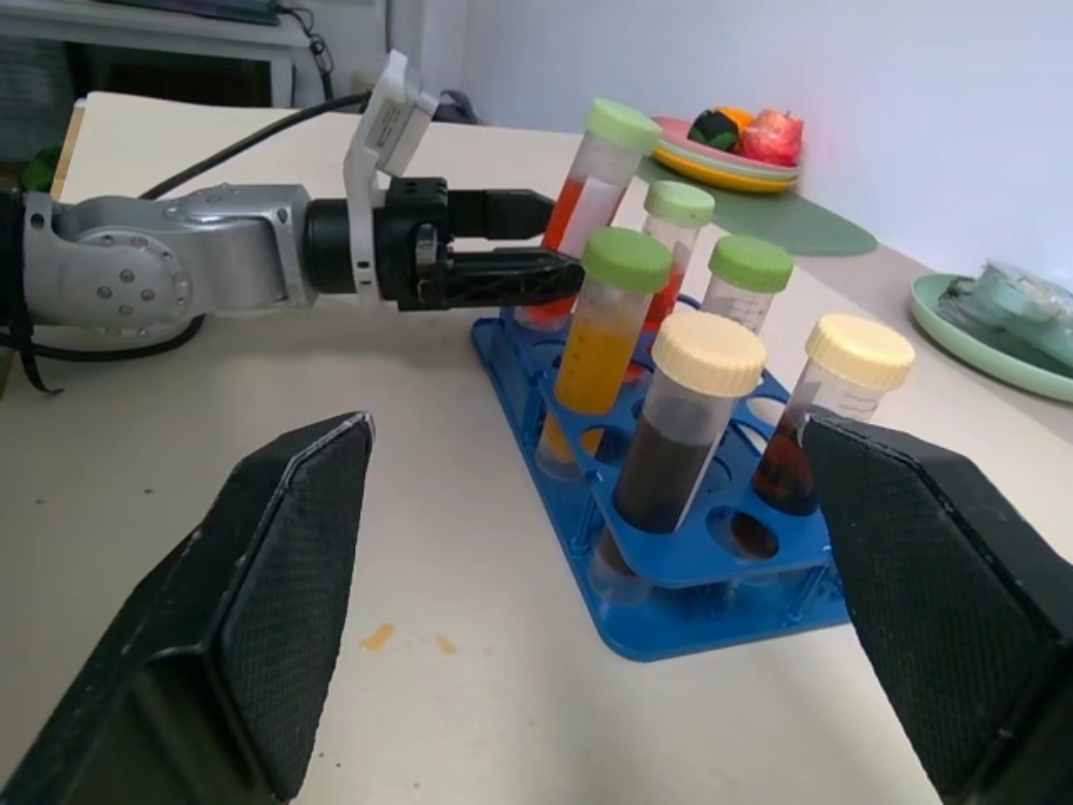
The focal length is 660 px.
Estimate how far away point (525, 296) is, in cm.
31.0
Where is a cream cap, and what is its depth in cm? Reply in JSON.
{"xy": [701, 351], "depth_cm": 20.1}
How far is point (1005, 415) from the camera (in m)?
0.45
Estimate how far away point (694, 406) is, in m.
0.21
